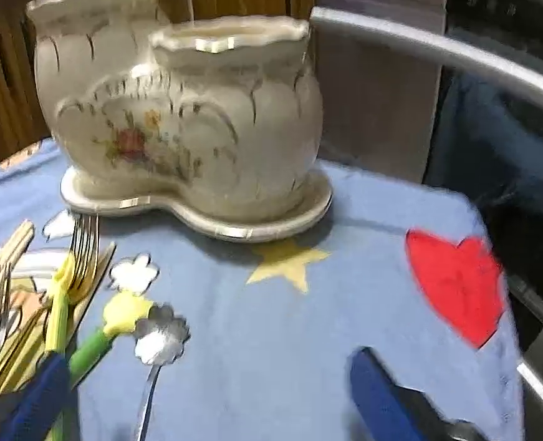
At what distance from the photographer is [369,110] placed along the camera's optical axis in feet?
1.41

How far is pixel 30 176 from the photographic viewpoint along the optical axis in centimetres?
28.5

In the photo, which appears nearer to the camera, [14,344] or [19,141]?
[14,344]

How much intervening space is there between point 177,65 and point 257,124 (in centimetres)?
4.6

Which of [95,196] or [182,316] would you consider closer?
[182,316]

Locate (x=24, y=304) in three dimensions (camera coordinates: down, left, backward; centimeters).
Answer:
(4.6, 13.7, -17.9)

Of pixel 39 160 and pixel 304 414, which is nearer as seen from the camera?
pixel 304 414

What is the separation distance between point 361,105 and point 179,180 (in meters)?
0.31

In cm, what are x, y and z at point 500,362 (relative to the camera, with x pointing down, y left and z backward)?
(6.5, -11.6, -15.5)

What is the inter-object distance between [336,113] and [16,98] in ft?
2.20

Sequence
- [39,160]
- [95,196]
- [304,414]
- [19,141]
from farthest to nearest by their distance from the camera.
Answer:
1. [19,141]
2. [39,160]
3. [95,196]
4. [304,414]

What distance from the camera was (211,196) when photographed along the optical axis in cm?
19.4

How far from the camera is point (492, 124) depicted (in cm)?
38.7

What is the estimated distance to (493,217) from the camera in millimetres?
344

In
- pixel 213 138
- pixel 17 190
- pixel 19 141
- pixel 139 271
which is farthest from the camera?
pixel 19 141

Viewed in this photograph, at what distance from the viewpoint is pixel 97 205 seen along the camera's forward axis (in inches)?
8.67

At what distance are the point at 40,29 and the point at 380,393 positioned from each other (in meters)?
0.23

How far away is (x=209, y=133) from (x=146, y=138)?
42 mm

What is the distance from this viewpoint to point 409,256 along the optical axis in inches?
8.46

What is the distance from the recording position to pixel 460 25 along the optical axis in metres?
0.28

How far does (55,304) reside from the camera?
16.4 cm

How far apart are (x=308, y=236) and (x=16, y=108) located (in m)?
0.78

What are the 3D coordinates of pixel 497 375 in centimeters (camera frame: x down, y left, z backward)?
(6.9, -11.1, -14.9)
